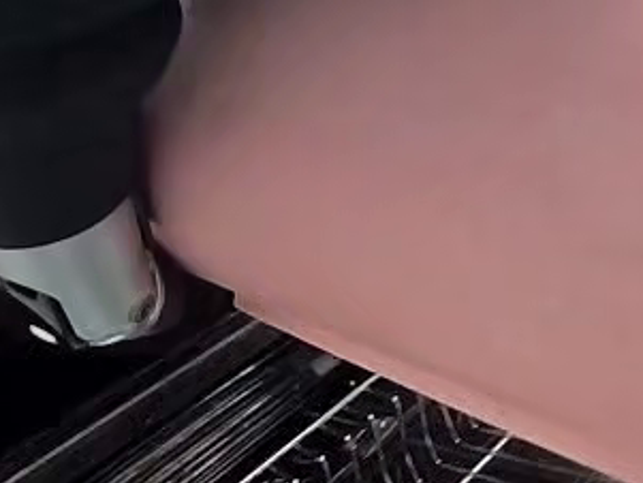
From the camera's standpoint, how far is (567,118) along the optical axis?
0.066 metres

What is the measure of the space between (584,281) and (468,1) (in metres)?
0.031

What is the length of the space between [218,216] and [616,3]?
0.156 ft

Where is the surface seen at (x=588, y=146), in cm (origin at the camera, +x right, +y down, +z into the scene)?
(2.5, -0.9, 6.5)

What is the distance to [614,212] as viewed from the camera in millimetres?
64

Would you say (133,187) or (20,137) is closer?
(20,137)

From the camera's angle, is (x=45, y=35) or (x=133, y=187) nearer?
(x=45, y=35)

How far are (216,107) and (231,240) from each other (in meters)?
0.016

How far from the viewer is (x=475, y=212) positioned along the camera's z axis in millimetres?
68

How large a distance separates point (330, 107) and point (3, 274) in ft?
0.140

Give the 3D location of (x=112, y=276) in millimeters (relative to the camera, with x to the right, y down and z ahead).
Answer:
(-27, 4, 79)

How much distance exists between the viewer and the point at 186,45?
0.270 feet

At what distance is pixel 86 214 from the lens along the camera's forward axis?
71 mm

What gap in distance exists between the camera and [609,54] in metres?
0.065

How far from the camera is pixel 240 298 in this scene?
8.4cm

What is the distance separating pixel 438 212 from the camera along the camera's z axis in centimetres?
6.9

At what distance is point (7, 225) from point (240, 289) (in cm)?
3.0

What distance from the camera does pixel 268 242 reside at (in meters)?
0.078

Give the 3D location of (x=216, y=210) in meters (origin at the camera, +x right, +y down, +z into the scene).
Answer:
(-0.013, -0.004, 0.080)

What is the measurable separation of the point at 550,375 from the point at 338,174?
30 mm
